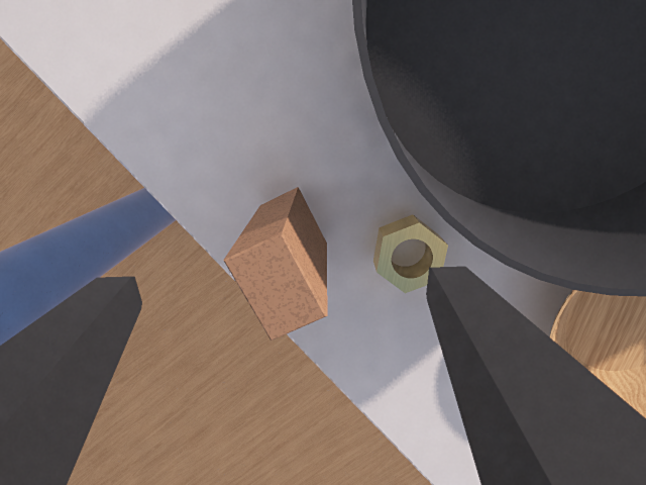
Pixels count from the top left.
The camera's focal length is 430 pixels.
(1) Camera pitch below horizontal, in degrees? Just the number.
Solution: 73
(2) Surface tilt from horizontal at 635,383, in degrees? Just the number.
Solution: 45
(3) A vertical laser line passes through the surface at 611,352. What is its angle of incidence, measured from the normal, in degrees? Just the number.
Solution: 0
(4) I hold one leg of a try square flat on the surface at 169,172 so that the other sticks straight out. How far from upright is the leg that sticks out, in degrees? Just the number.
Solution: 0
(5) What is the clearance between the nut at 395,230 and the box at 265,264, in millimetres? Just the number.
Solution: 31
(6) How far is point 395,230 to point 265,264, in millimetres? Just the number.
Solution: 106
